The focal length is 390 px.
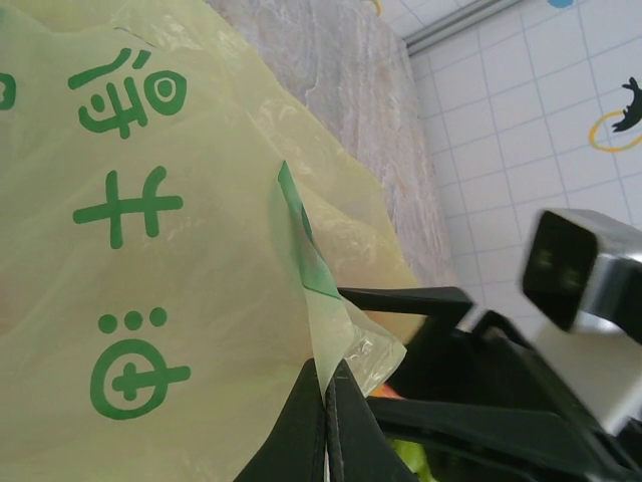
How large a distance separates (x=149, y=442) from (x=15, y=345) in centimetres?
6.6

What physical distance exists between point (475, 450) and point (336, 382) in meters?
0.07

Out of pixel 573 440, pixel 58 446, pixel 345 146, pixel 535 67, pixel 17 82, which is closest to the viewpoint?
pixel 573 440

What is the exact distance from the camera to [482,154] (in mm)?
755

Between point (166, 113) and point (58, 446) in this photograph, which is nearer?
point (58, 446)

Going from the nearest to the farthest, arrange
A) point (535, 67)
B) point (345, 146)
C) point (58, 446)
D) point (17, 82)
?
point (58, 446)
point (17, 82)
point (345, 146)
point (535, 67)

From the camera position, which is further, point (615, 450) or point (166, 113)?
point (166, 113)

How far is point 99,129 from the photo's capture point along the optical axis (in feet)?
0.60

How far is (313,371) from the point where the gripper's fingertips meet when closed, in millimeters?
13

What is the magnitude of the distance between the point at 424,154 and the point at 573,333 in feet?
2.01

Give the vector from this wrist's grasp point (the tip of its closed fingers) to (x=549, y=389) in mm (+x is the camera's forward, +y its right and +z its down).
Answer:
(47, 83, 21)

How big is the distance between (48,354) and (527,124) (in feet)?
2.57

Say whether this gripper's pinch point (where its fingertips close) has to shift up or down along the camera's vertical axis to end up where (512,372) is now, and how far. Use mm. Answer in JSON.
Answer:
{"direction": "down", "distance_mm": 21}

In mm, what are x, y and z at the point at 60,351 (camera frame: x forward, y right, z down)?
(158, -105, 44)

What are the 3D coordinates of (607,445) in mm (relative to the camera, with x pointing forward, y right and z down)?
(126, 93, 66)

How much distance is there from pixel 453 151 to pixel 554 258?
67.3 cm

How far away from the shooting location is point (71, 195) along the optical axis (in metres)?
0.17

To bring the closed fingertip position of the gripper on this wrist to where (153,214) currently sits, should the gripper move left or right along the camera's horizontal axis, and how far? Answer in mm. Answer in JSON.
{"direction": "left", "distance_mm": 77}

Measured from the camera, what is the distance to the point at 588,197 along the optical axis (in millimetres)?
664

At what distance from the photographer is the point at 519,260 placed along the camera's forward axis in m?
0.73

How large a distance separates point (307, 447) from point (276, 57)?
407 millimetres

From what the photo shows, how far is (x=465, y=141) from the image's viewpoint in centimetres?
77.0

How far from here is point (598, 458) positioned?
0.11 metres

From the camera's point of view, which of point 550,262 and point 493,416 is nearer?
point 493,416

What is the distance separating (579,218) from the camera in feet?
0.51

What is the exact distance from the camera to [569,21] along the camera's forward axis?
0.67 meters

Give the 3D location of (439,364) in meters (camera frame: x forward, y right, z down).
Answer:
(0.202, 0.062, 0.062)
